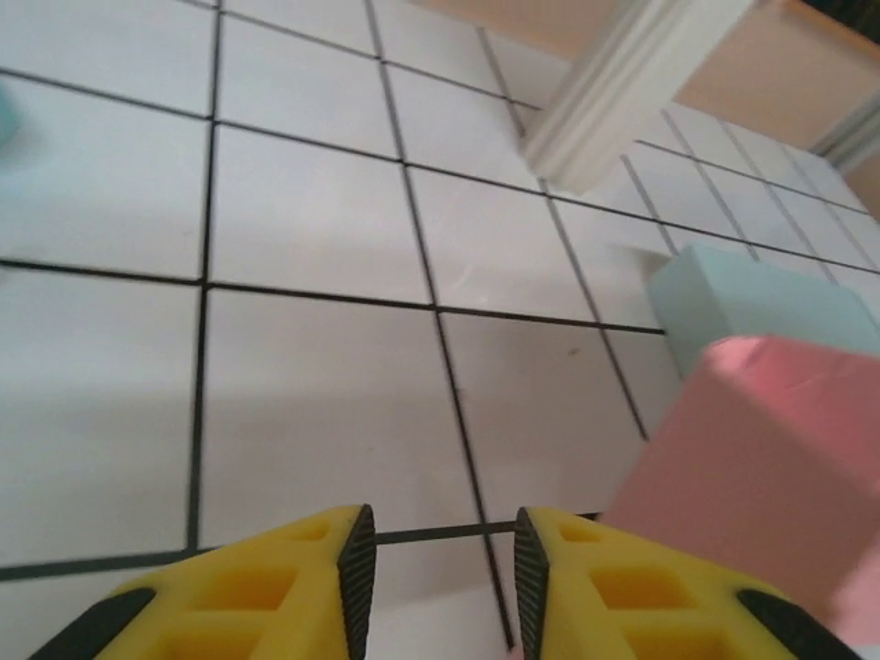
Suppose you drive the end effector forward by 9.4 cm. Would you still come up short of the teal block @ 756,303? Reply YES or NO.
YES
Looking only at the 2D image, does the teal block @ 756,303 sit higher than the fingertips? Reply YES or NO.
YES.
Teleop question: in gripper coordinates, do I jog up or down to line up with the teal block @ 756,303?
In gripper coordinates, the vertical direction toward the teal block @ 756,303 is down.
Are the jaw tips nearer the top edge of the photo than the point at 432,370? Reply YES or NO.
NO.
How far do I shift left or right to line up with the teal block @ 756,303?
Measured left/right from the fingertips, the teal block @ 756,303 sits 17.2 cm right.
